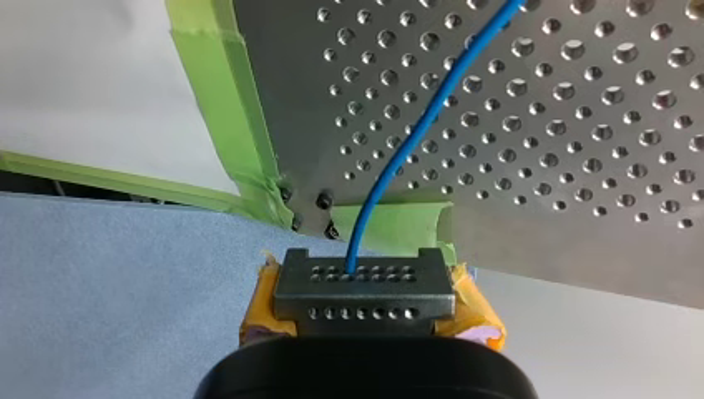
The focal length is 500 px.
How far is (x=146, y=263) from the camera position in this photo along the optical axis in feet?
1.475

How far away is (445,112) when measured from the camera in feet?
0.836

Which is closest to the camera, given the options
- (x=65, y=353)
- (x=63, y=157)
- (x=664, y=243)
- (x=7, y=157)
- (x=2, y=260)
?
(x=664, y=243)

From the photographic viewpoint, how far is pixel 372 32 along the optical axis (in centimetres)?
23.5

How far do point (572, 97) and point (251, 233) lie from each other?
0.863 feet

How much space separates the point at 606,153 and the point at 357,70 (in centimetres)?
12.8

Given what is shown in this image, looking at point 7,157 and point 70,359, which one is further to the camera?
point 70,359

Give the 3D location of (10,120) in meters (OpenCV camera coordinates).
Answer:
(-0.273, -0.074, 0.398)

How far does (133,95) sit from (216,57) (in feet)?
0.271

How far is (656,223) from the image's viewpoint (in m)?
0.263

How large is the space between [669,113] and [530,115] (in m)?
0.058

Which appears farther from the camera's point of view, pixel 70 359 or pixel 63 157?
pixel 70 359

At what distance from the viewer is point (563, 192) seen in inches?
10.52

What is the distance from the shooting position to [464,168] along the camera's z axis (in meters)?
0.278

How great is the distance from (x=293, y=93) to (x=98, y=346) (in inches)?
15.95

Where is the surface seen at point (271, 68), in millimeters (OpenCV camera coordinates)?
(-45, -78, 270)

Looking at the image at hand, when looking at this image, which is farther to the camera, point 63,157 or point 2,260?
point 2,260

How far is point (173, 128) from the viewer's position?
1.102ft

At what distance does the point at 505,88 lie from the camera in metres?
0.235

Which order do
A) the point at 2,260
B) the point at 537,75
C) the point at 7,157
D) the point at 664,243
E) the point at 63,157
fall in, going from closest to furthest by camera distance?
1. the point at 537,75
2. the point at 664,243
3. the point at 63,157
4. the point at 7,157
5. the point at 2,260

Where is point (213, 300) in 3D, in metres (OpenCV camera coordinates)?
(-0.130, 0.079, 0.461)

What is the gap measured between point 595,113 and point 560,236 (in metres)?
0.086

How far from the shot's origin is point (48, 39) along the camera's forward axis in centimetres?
31.2
